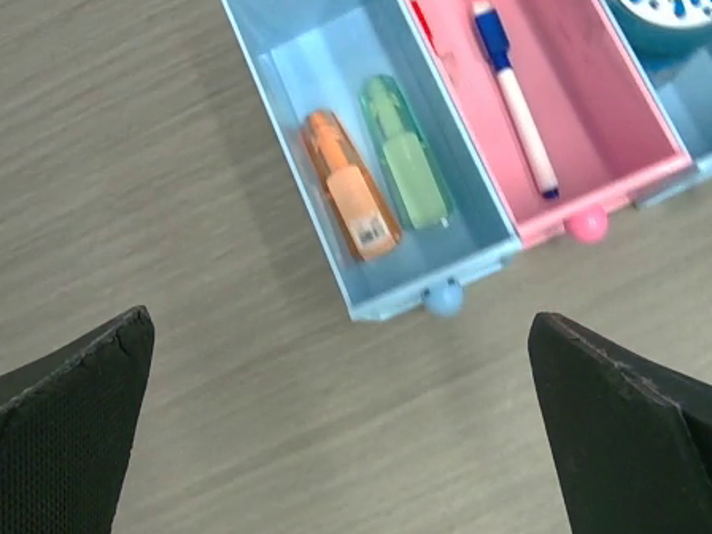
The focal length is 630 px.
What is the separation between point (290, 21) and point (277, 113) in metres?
0.078

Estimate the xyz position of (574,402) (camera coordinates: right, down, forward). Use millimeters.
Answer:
(43, 27, 124)

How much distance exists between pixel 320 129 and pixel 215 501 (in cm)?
20.0

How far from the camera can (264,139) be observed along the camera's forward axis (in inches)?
13.57

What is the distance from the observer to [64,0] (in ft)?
1.215

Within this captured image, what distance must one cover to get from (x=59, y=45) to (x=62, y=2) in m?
0.028

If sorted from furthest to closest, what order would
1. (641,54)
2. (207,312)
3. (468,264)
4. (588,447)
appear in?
1. (207,312)
2. (641,54)
3. (468,264)
4. (588,447)

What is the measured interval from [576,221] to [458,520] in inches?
6.12

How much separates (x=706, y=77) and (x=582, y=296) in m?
0.132

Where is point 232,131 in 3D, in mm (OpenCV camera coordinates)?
(-69, -76, 347)

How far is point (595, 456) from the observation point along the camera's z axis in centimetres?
11.4

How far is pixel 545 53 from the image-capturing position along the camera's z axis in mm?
325

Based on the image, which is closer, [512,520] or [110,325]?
[110,325]

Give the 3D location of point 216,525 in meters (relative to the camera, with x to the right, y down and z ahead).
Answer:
(-0.071, 0.132, 0.322)

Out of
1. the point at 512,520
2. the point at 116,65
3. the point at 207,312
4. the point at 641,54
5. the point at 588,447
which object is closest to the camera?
the point at 588,447

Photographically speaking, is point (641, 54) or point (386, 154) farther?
point (386, 154)

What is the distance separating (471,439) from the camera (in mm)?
312

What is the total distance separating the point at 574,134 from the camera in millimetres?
320

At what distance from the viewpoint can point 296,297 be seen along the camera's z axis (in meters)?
0.332

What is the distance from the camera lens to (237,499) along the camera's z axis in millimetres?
322

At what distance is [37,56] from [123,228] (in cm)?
12.2

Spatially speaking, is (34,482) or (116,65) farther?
(116,65)

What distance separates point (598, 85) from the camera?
0.946ft
